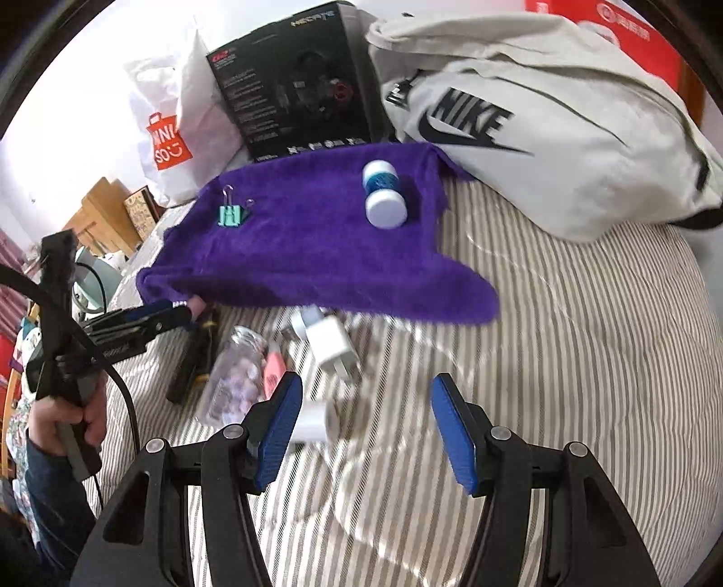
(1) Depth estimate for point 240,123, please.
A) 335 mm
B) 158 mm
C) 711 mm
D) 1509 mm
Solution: A
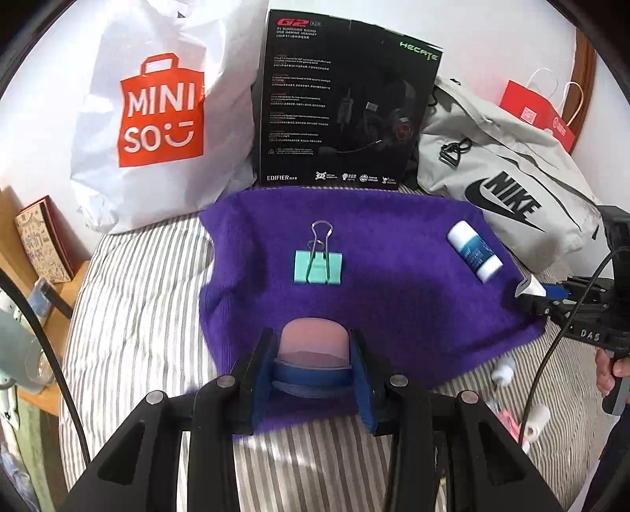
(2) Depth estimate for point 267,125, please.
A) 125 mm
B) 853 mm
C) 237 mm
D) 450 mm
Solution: C
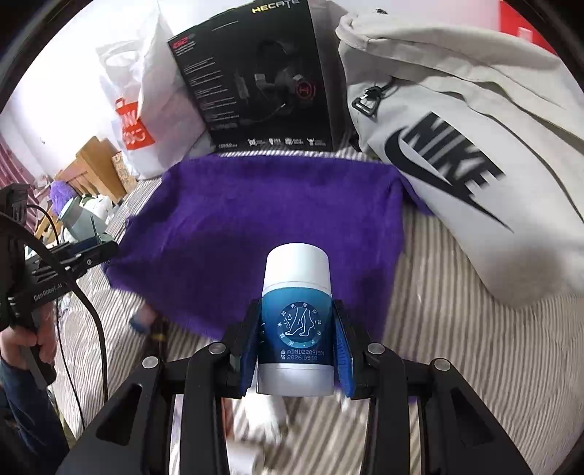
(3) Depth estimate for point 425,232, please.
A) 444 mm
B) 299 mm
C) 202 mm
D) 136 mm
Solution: C
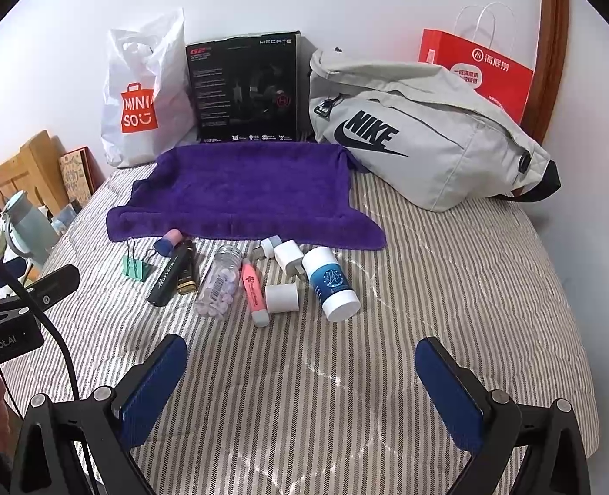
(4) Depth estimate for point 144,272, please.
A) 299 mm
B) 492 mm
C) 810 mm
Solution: A
